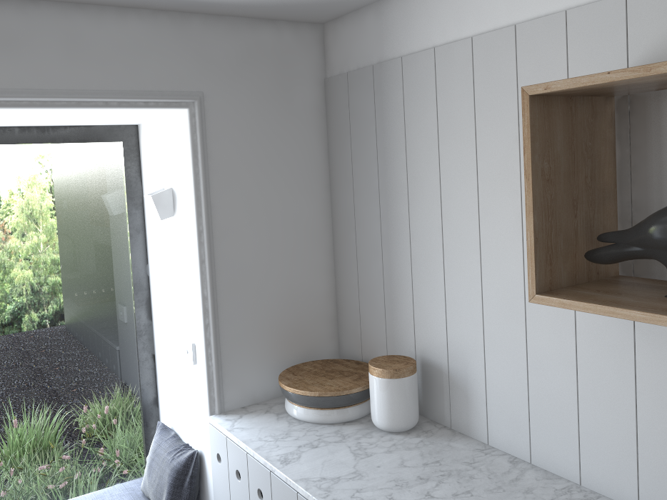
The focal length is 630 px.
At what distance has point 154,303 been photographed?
8.71 ft

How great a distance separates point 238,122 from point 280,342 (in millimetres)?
831

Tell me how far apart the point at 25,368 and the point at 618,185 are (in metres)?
2.18

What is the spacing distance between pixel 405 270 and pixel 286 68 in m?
0.87

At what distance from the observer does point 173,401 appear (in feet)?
8.44

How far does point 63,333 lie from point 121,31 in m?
1.24

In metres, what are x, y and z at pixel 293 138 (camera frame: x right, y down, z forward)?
(-0.15, -0.42, 2.35)

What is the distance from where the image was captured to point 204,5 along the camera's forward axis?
2.01 metres

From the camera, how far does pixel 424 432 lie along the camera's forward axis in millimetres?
2035

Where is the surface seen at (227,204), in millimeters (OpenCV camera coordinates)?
(-377, -161, 2222)

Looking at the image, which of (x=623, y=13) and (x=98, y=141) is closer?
(x=623, y=13)

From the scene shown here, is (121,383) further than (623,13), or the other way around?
(121,383)

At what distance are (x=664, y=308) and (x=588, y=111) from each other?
18.6 inches

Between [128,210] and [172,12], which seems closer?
[172,12]

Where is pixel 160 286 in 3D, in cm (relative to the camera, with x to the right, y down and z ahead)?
(-71, 15, 257)

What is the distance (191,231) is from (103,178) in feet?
1.95

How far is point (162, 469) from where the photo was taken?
2.42 m

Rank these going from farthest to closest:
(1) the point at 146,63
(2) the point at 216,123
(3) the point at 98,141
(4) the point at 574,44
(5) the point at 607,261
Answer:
(3) the point at 98,141 → (2) the point at 216,123 → (1) the point at 146,63 → (4) the point at 574,44 → (5) the point at 607,261

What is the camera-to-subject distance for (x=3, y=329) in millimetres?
2386

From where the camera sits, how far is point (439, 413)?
209cm

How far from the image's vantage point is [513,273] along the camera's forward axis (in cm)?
177

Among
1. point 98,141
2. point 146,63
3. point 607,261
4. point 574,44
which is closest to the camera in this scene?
point 607,261

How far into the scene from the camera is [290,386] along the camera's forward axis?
216 centimetres
